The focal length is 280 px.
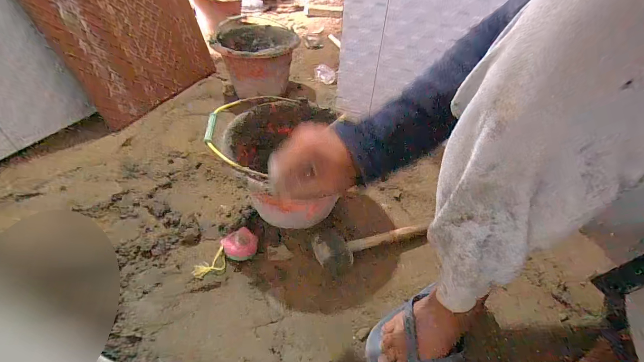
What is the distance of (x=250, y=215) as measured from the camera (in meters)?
0.639

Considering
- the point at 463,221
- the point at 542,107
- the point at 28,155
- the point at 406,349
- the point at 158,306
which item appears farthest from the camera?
the point at 28,155

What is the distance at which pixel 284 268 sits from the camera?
551mm

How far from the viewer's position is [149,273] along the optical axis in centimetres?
52.8

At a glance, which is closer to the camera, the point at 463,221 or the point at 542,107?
the point at 542,107

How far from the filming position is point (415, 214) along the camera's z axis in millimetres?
676

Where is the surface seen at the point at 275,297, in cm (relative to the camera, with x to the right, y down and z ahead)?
(-8.4, 21.0, 50.5)

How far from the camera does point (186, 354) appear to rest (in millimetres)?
423

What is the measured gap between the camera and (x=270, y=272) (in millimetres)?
545

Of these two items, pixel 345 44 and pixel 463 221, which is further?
pixel 345 44

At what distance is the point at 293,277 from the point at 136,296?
274 millimetres

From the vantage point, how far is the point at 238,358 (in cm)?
42.3

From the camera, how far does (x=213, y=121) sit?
0.546 metres

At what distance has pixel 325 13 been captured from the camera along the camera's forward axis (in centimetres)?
168.5

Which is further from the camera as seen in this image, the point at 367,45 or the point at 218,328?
the point at 367,45

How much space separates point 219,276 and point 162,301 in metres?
0.099

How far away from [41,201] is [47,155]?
20.4cm

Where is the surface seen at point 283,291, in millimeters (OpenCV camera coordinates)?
(-71, 203, 514)

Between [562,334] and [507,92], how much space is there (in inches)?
17.69

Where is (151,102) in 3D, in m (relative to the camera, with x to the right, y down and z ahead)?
(-0.591, -0.272, 0.970)

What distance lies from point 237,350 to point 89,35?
36.34 inches

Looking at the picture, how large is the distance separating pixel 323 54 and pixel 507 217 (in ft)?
4.293

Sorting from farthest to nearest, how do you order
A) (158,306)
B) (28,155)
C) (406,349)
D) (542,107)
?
(28,155) → (158,306) → (406,349) → (542,107)
